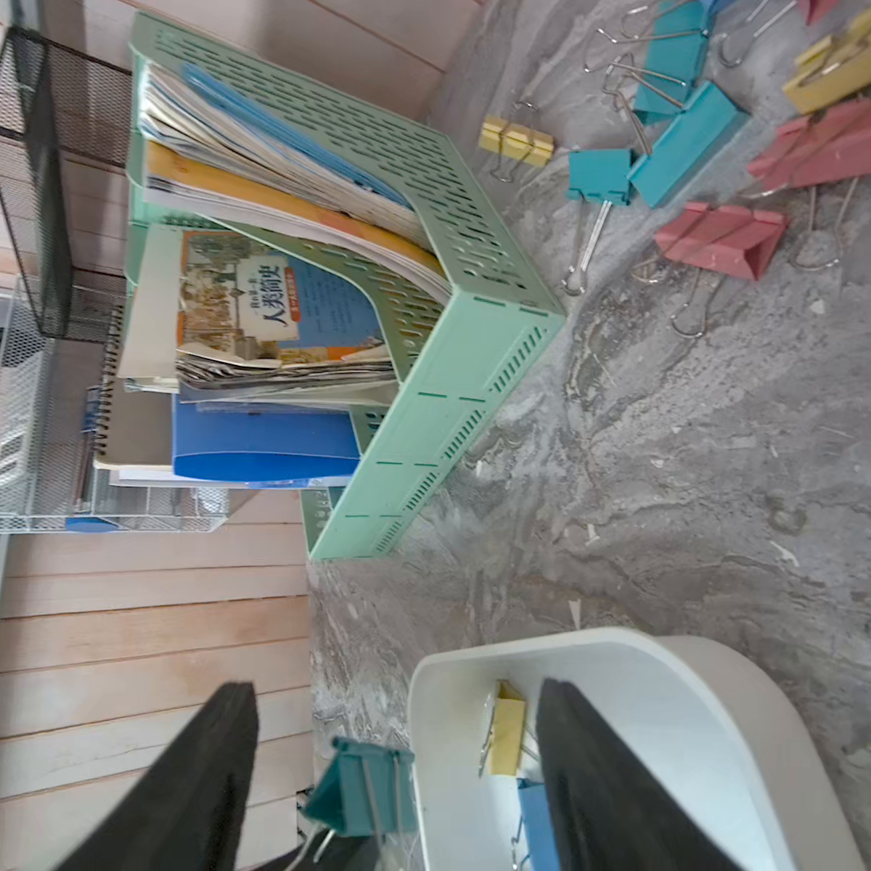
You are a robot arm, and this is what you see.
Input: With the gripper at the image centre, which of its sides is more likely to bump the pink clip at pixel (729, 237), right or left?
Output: right
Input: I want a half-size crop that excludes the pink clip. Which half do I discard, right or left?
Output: right
